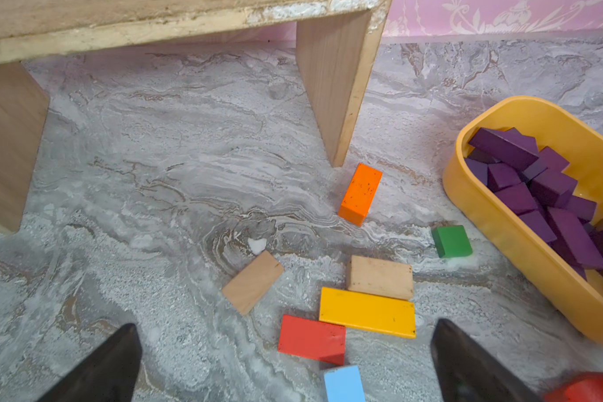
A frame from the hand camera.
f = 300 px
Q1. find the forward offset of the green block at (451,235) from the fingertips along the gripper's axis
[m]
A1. About 0.193 meters, forward only.

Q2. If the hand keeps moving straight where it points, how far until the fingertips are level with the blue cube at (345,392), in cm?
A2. That'd be 7.5 centimeters.

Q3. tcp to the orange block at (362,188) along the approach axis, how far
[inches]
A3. 8.9 inches ahead.

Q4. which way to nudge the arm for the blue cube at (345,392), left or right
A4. Right, no doubt.

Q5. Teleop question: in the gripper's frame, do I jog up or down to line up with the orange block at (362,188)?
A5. It's down.

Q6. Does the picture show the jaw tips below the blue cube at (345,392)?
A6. No.

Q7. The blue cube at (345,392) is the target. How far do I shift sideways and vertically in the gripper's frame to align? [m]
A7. In the end effector's frame, pointing the fingers straight at the blue cube at (345,392) calls for a shift of 0.047 meters right and 0.175 meters down.

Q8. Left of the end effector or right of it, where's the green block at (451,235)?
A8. The green block at (451,235)? right.

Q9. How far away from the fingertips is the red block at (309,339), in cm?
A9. 20.4 centimeters, roughly.

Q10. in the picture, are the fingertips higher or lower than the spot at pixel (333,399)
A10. The fingertips are higher in the picture.

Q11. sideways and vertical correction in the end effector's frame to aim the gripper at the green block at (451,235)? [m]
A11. It's 0.177 meters right and 0.121 meters down in the gripper's frame.

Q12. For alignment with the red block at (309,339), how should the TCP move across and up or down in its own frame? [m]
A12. To center the red block at (309,339) on the tool axis, the gripper moves 0.020 meters right and 0.168 meters down.

